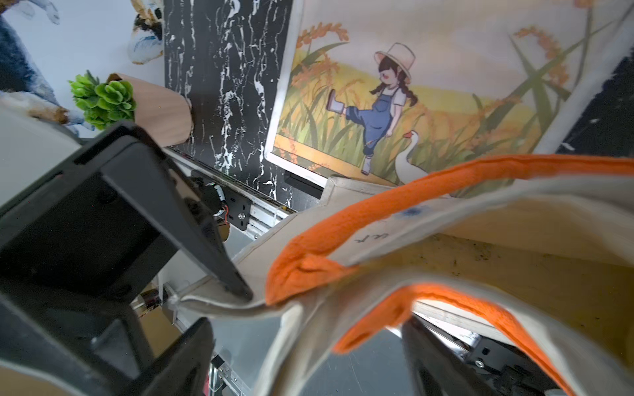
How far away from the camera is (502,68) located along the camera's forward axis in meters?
0.20

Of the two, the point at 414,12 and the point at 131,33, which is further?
the point at 131,33

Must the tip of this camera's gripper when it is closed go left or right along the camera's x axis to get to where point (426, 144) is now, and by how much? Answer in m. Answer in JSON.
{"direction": "right", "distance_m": 0.135}

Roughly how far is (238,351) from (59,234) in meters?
0.63

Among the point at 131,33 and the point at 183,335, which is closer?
the point at 183,335

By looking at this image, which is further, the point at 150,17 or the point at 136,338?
the point at 150,17

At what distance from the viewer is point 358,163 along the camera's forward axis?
30.1 centimetres

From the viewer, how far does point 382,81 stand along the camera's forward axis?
0.870 ft

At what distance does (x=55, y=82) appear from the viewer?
45.9 centimetres

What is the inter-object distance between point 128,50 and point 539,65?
0.76 metres

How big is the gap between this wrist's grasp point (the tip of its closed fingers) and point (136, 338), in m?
0.08

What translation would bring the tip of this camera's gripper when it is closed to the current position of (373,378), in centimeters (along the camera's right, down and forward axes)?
(11.2, 23.1, 28.1)

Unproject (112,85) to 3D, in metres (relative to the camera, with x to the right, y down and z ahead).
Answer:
(-0.334, -0.183, 0.378)

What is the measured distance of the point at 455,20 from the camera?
21.5cm

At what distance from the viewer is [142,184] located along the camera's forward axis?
0.10 meters

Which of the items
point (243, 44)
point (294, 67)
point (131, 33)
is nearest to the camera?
point (294, 67)

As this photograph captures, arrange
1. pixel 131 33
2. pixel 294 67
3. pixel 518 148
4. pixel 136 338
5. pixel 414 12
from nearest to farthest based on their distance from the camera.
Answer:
pixel 136 338 < pixel 518 148 < pixel 414 12 < pixel 294 67 < pixel 131 33

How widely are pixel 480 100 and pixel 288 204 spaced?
0.30 m

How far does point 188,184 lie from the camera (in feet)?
0.41

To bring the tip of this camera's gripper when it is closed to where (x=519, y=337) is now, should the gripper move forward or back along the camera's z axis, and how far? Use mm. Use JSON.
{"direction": "forward", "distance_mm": 49}

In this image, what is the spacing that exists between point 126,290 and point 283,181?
0.30 meters

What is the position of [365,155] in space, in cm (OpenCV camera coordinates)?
(7.7, -5.6, 29.4)

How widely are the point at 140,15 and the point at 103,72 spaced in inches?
6.17

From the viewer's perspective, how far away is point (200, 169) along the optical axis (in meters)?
0.53

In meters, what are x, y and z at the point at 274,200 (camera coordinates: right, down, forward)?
(-0.065, -0.001, 0.435)

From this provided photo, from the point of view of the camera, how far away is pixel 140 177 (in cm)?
9.5

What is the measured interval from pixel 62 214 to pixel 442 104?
0.30 meters
